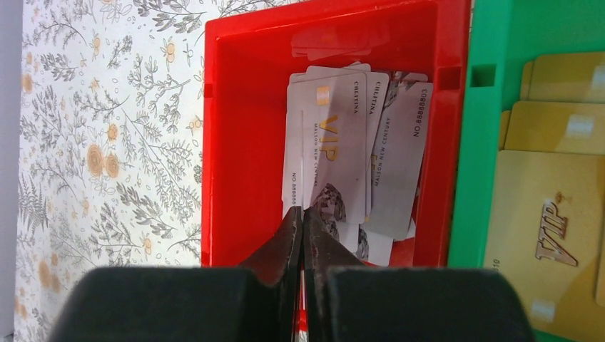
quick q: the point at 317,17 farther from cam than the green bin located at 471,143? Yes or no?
yes
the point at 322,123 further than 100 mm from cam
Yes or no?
yes
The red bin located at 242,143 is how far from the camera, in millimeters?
approx. 171 mm
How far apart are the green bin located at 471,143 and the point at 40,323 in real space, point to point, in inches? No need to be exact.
approx. 28 in
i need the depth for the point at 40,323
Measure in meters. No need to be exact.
approx. 0.52 m
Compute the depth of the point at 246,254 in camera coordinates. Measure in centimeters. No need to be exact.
approx. 19 cm
